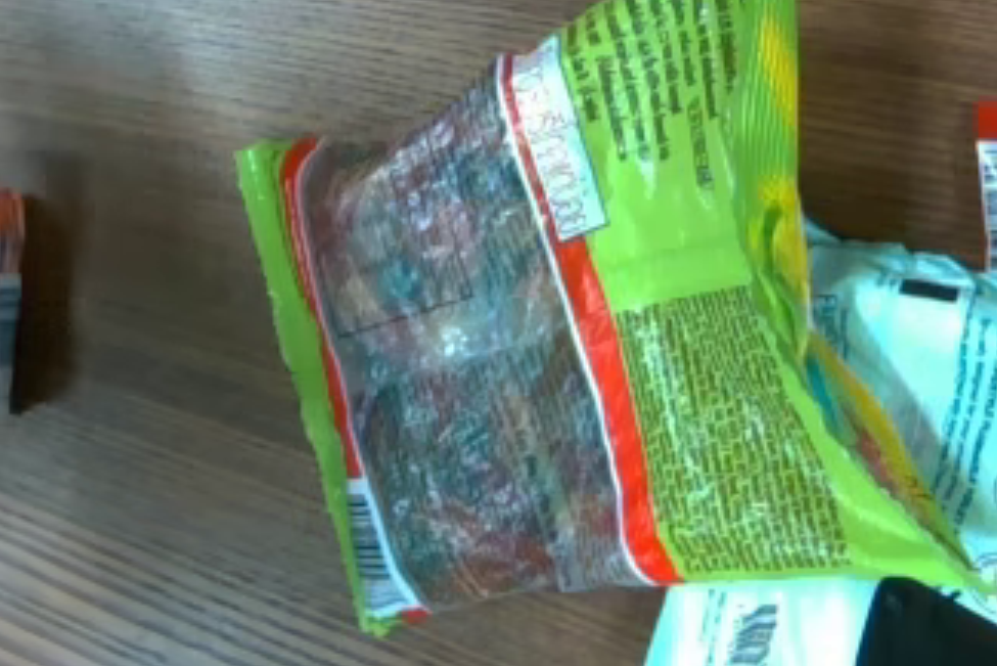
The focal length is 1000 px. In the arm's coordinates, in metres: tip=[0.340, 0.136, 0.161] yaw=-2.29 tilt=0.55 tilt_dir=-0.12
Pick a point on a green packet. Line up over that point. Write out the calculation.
Green packet: at (590, 425)
Spot straight below the gripper: (580, 429)
Gap right in the image ≈ 0.002 m
Gap up in the image ≈ 0.001 m
Image right, in the arm's axes = (cos(yaw), sin(yaw)) = (cos(-2.29), sin(-2.29)) = (-0.659, -0.752)
Image up, in the arm's axes = (-sin(yaw), cos(yaw)) = (0.752, -0.659)
Move = gap right * image right + gap up * image up = 0.002 * (-0.659, -0.752) + 0.001 * (0.752, -0.659) = (-0.001, -0.002) m
New position = tip + move = (0.340, 0.136) + (-0.001, -0.002) = (0.339, 0.134) m
Distance to move = sqrt((-0.001)^2 + (-0.002)^2) = 0.002 m
Already lined up (within 0.02 m)? 0.002 < 0.02, so yes
